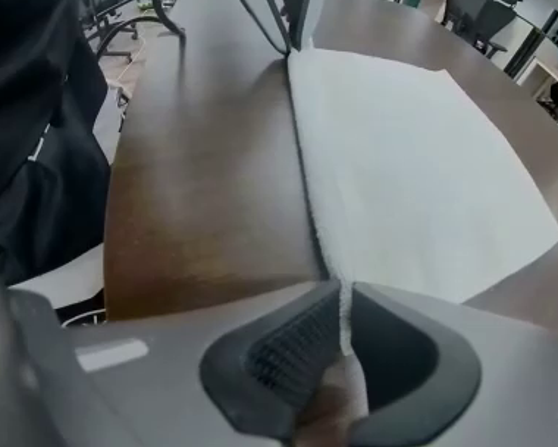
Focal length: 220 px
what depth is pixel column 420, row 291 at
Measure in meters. 0.121 m.
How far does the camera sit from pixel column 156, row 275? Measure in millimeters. 122 mm.
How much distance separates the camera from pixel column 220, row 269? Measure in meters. 0.125 m.
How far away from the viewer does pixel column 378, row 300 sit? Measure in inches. 3.6 in.
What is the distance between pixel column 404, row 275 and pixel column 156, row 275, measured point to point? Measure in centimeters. 14.2 cm.
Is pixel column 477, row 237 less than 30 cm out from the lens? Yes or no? Yes.
